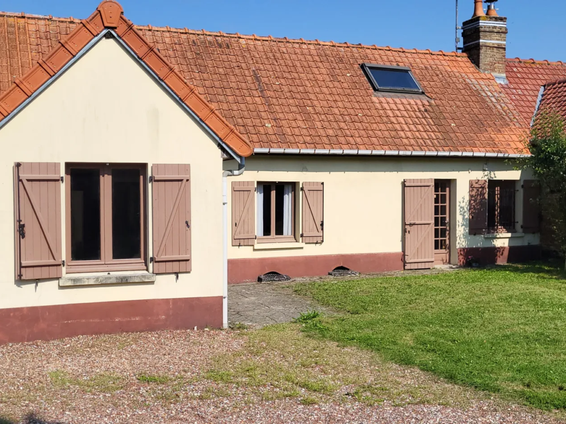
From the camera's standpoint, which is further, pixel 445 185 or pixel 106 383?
pixel 445 185

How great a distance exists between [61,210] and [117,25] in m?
2.44

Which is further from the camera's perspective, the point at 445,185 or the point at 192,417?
the point at 445,185

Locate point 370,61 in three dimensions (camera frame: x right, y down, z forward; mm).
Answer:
(2240, -3885, 16483)

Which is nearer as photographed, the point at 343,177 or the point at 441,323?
the point at 441,323

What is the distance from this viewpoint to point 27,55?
13058mm

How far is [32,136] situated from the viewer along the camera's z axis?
7.88 meters

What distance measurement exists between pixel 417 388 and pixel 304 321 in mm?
3162

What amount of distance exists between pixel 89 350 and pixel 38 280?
1.14 metres

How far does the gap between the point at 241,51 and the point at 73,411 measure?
1128 centimetres

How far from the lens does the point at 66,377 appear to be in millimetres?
6494

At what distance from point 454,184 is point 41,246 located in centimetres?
997

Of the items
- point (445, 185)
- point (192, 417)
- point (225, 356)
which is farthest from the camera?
point (445, 185)

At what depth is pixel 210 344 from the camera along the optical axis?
311 inches

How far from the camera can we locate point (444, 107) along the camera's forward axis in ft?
51.7

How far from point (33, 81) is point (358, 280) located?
7566 millimetres

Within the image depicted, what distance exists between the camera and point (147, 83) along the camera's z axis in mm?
8288

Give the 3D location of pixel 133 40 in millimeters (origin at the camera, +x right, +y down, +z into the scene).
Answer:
(-1911, -2202, 8137)

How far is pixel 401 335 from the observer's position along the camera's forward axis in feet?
27.2

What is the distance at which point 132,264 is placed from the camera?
333 inches

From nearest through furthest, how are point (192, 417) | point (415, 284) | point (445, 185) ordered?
point (192, 417), point (415, 284), point (445, 185)

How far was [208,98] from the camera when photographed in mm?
13542

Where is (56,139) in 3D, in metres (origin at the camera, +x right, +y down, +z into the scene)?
(-2.85, -0.91, 7.97)
